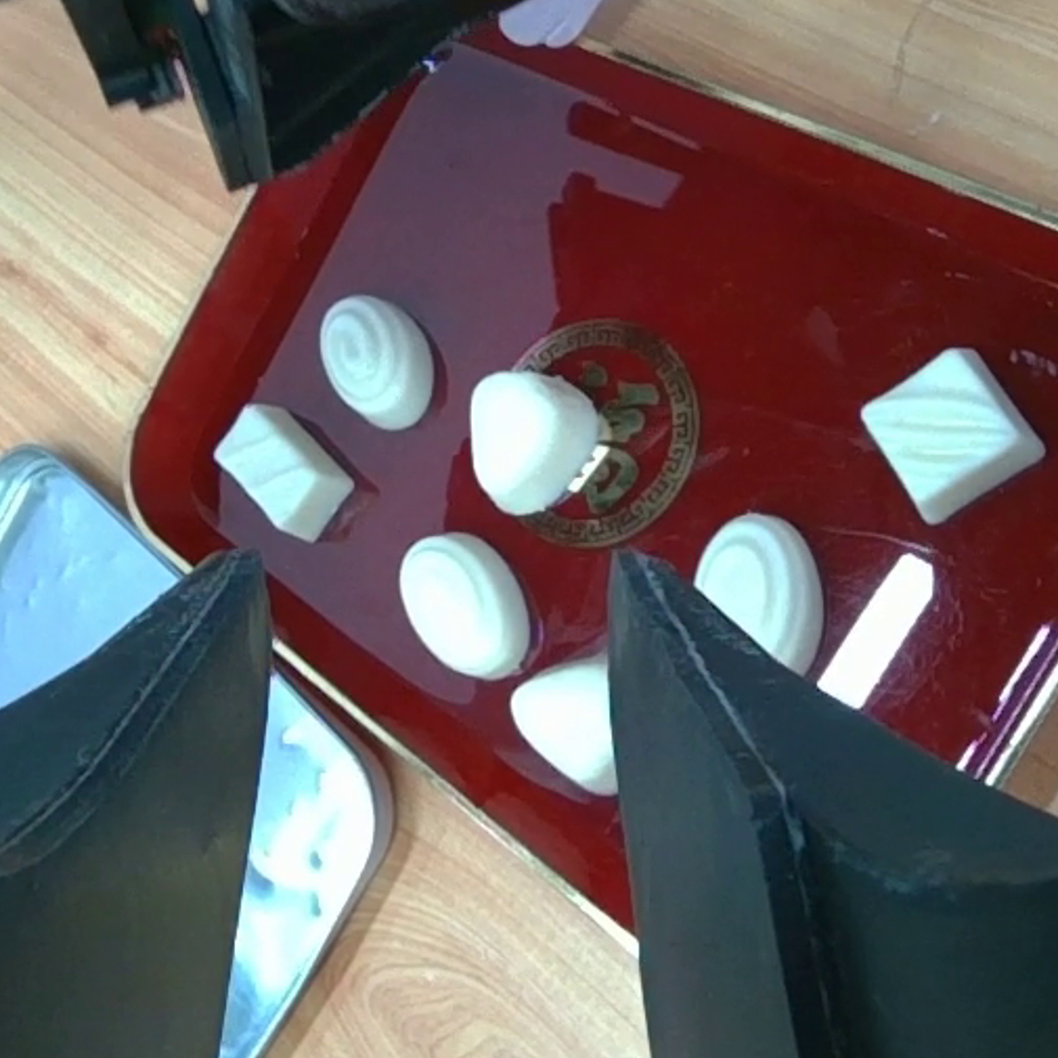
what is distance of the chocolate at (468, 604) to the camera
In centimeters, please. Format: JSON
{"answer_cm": 31.7}

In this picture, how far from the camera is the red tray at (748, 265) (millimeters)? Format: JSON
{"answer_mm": 309}

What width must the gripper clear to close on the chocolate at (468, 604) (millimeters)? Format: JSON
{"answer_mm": 28}

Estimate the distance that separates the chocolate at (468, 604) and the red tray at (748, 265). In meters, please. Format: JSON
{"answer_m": 0.102}

